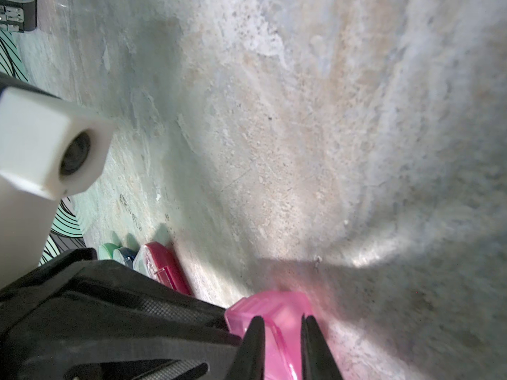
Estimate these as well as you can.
- Looking at this frame, how far are the fingertips from the pink lid located at x=279, y=306 (inches)? Return JSON.
- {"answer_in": 0.4}
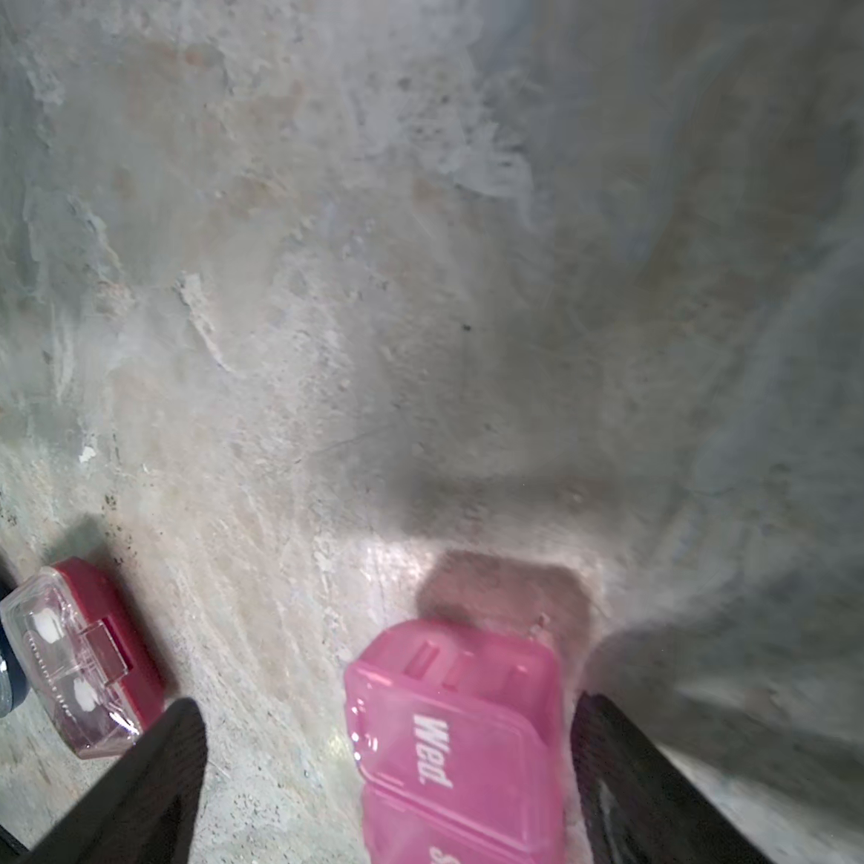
- Looking at this frame, how far are the fingertips from the light pink box located at x=454, y=739 (inches)? Return JSON.
- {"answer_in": 0.6}
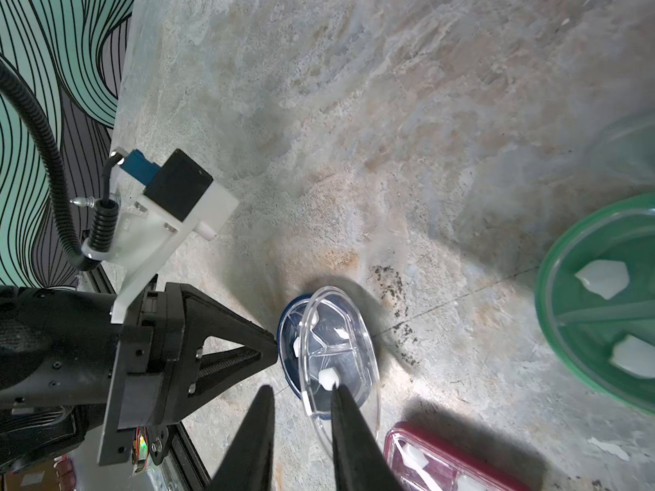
- Looking at this frame, how far are the fingertips from the green pillbox located at x=547, y=297 (inches)? Return JSON.
- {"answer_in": 4.3}
